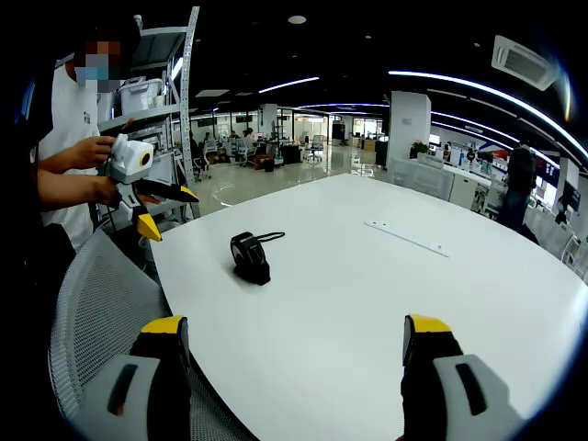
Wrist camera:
- Which is at a greater distance from the camera, the tape measure at pixel (250, 254) or the point at (391, 244)?
= point at (391, 244)
- What depth does the camera see the point at (223, 98) at? Use millimetres. Digits only.
= 4949
- How far is it from the point at (366, 200) over to the tape measure at pixel (250, 254)? Use millimetres. Digits only.
= 598
- the point at (366, 200) vs the point at (427, 293), which is further away
= point at (366, 200)
- So how far away from us is the point at (417, 126) in this picture? Use millimetres. Digits only.
= 3907
- Depth of the point at (362, 151) from the viewer? Use millimetres. Digits only.
= 5444
- The point at (282, 391) — depth? Use millimetres. Digits only.
= 186
- dist the point at (391, 244) to the point at (417, 126)? Use millimetres. Digits only.
= 5241
